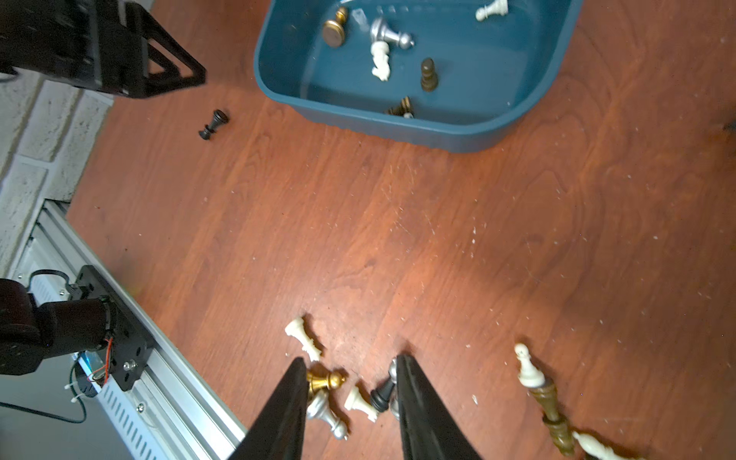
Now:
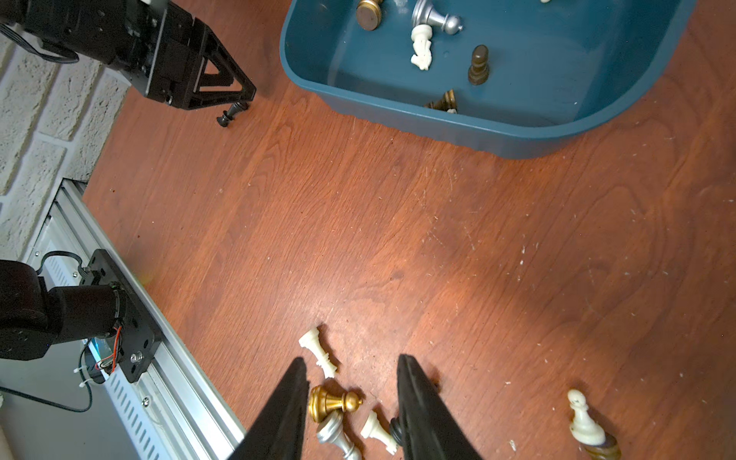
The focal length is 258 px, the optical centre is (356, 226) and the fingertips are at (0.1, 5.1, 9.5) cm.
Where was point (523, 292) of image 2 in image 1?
[476, 266]
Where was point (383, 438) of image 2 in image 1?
[364, 408]
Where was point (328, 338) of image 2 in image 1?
[312, 326]
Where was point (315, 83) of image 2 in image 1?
[288, 97]
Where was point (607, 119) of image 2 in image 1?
[525, 111]
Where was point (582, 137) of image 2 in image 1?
[515, 131]
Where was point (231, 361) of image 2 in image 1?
[223, 358]
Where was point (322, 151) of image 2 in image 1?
[299, 157]
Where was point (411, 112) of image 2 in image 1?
[369, 118]
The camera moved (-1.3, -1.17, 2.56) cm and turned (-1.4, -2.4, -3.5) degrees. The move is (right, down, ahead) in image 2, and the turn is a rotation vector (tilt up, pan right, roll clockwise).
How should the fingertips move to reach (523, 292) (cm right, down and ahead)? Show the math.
In image 1: (476, 266)
Lens distortion: small
Without the rotation = (476, 266) rotated by (1.4, 2.4, 3.5) degrees = (486, 268)
Shift in x = 486 − 523 = -37 px
Pixels from centre = 486 − 356 = 130 px
Depth = (focal length × move right − pixels from centre × move ahead) ÷ shift = (258 × (-1.3) − 130 × 2.56) ÷ (-37) = (-335.4 − 332.8) ÷ (-37) = -668.2 ÷ (-37) = 18.1 cm
Right of the camera ≈ 11.7 cm
Down from the camera ≈ 4.3 cm
From the fingertips = (right, down, depth) − fingertips = (11.7, 4.3, 18.1) − (0.1, 5.1, 9.5) = (11.6, -0.8, 8.6) cm
Between the fingers? no
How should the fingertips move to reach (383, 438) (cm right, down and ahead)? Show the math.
In image 1: (364, 408)
Lens distortion: small
Without the rotation = (364, 408) rotated by (1.4, 2.4, 3.5) degrees = (364, 399)
Shift in y = 399 − 438 = -39 px
Pixels from centre = 399 − 226 = 173 px
Depth = (focal length × move down − pixels from centre × move ahead) ÷ shift = (258 × (-1.17) − 173 × 2.56) ÷ (-39) = (-301.86 − 442.88) ÷ (-39) = -744.74 ÷ (-39) = 19.1 cm
Right of the camera ≈ 2.0 cm
Down from the camera ≈ 14.6 cm
From the fingertips = (right, down, depth) − fingertips = (2.0, 14.6, 19.1) − (0.1, 5.1, 9.5) = (1.9, 9.5, 9.6) cm
Between the fingers? no
